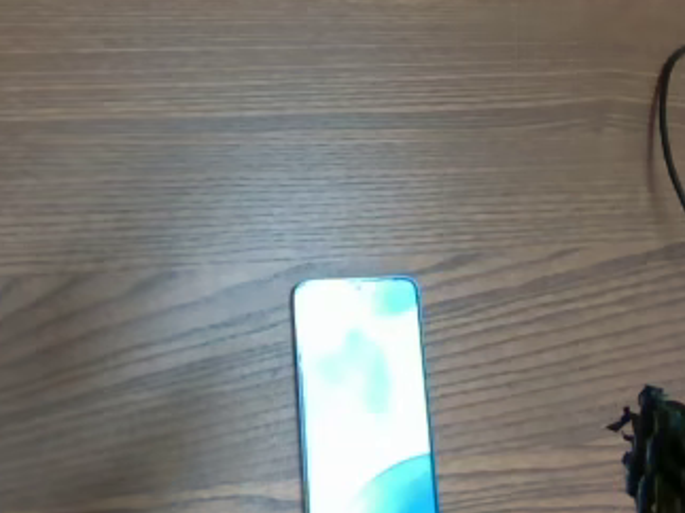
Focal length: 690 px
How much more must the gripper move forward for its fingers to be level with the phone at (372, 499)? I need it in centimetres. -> 19.3
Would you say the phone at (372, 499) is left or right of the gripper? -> right
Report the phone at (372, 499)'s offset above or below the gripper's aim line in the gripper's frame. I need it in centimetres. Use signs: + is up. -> -24.9
